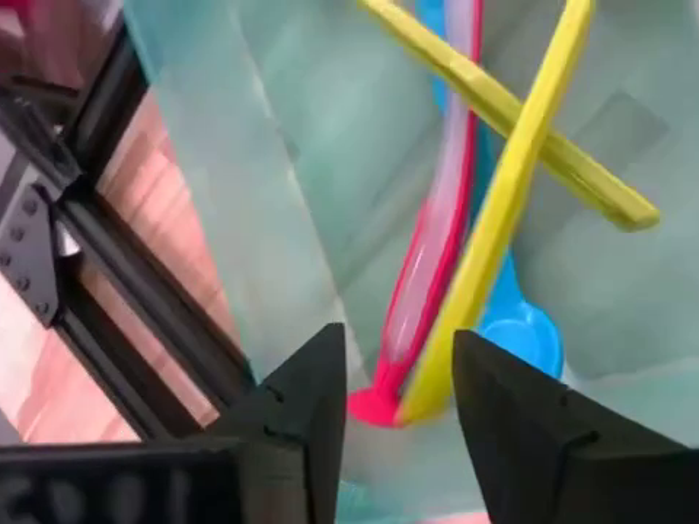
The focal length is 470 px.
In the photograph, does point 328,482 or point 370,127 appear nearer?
point 328,482

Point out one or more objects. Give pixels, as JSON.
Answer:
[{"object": "pink brush", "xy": [437, 219]}, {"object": "yellow brush", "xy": [517, 160]}, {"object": "blue brush", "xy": [523, 335]}]

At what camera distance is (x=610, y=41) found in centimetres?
18.9

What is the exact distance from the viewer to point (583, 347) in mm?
195

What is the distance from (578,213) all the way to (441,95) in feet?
0.255

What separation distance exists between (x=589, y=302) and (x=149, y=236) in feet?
0.765

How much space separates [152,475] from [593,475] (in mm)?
47

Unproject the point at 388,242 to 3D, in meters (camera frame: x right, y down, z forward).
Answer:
(0.019, -0.009, 0.227)

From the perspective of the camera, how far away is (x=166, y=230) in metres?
0.272

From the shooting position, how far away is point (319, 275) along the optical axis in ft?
0.758

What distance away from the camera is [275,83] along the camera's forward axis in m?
0.236

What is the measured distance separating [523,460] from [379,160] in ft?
0.585

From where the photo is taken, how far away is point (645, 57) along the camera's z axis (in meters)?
0.187

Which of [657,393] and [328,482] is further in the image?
[657,393]

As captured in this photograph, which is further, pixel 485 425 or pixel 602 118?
pixel 602 118

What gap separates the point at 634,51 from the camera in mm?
187

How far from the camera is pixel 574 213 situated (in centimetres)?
19.6

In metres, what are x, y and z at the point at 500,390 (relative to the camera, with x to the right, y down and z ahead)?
(0.025, 0.021, 0.077)
